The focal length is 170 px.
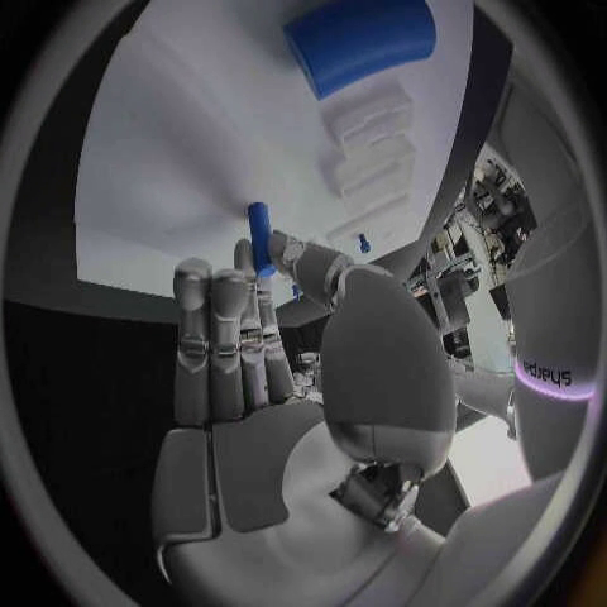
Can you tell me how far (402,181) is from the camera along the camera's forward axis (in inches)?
5.65

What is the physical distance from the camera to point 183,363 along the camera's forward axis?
0.07m

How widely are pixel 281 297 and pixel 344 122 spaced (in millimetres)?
310

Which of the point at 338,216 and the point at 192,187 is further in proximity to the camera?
the point at 338,216

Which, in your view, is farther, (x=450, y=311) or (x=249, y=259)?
(x=450, y=311)

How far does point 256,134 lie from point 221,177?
3.5cm

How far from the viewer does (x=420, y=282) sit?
3.710 ft

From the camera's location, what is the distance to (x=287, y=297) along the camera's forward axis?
389 millimetres

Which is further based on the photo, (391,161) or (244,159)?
(391,161)

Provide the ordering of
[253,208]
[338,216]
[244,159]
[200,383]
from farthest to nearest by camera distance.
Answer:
[338,216], [253,208], [244,159], [200,383]

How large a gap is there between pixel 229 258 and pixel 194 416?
0.15m

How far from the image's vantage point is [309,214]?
6.51 inches

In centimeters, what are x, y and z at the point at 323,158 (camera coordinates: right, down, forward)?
(1.9, -8.8, 11.1)

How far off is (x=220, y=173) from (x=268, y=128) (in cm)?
4.1

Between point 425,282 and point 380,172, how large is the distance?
1.35m

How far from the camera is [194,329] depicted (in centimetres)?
7.4

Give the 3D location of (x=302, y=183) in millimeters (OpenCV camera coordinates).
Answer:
(4, -79, 129)

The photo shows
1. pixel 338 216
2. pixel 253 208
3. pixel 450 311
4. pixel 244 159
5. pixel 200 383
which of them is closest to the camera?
pixel 200 383

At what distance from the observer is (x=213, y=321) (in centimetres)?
7.9

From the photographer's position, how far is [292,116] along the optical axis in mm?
79

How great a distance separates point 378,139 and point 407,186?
79 millimetres

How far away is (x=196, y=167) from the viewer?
86 millimetres

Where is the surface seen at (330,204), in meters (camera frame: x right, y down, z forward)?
(0.032, -0.079, 0.159)
